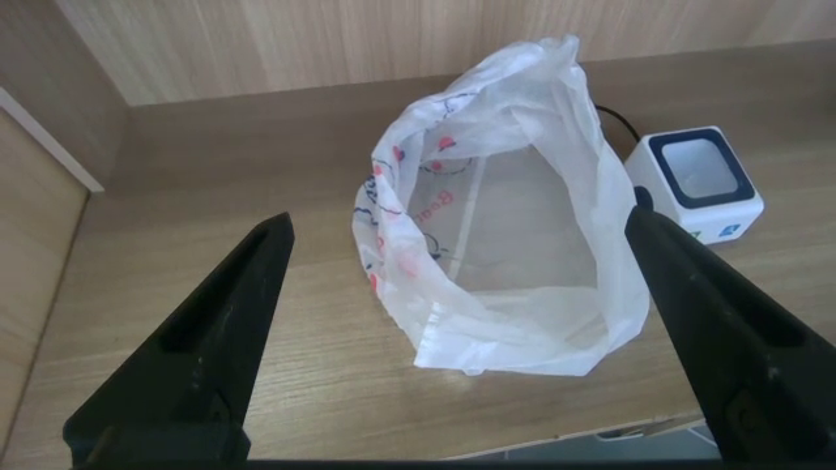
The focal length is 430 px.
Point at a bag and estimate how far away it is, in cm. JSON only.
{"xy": [503, 261], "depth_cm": 42.6}
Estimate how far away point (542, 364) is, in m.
0.307
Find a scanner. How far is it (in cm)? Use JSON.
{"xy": [707, 183], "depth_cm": 41.5}
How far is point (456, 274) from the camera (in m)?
0.416
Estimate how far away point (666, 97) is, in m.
0.567
